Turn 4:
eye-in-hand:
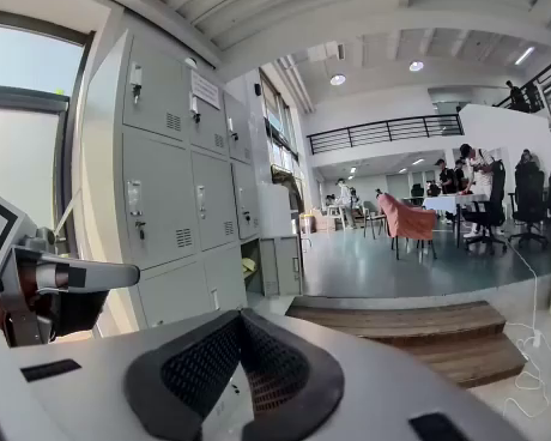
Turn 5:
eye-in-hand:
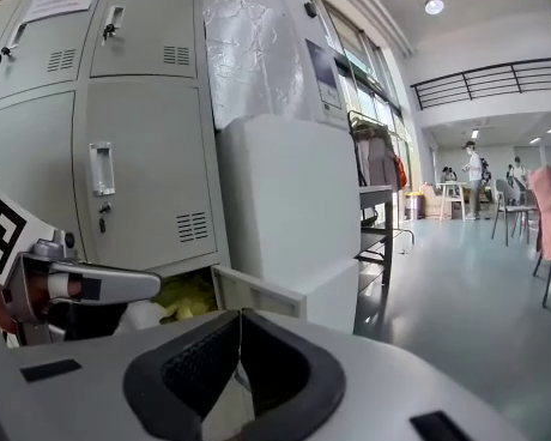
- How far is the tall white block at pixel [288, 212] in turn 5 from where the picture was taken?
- 48.0 cm
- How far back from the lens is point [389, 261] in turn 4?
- 225.0 cm
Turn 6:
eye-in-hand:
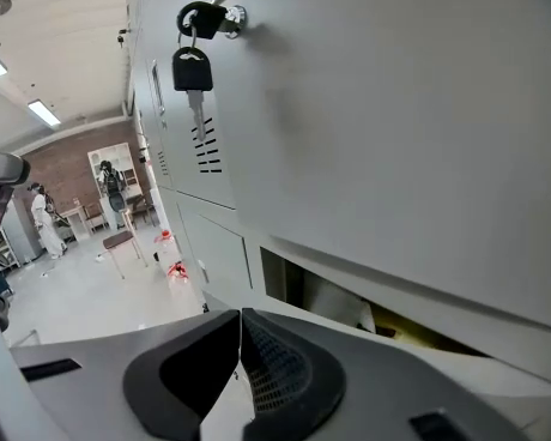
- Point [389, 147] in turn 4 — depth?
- 530.3 cm
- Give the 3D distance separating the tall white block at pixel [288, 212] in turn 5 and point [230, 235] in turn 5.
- 16.4 cm
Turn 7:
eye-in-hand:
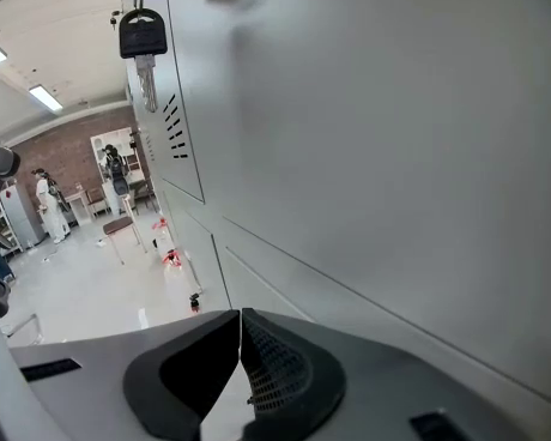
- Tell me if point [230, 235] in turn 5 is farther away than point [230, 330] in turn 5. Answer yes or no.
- yes
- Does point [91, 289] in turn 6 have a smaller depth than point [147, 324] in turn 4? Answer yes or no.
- no
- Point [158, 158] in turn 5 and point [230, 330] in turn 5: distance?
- 37.1 cm
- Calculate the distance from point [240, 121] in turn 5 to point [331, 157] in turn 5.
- 33.2 cm
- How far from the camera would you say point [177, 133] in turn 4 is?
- 59.5 cm
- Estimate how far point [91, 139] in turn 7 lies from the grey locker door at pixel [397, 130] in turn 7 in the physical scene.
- 475.9 cm
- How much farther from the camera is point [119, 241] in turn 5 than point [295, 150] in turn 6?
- 18.7 cm
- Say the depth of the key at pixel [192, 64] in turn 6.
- 7.2 cm
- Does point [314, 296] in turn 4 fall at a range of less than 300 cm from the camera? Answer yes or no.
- yes
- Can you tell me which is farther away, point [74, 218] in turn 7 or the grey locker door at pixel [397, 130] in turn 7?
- point [74, 218] in turn 7
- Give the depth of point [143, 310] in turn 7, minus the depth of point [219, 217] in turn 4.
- 23.7 cm
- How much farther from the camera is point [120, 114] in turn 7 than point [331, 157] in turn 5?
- 200.4 cm
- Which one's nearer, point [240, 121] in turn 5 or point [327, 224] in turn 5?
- point [240, 121] in turn 5
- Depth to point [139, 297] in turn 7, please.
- 115.0 cm
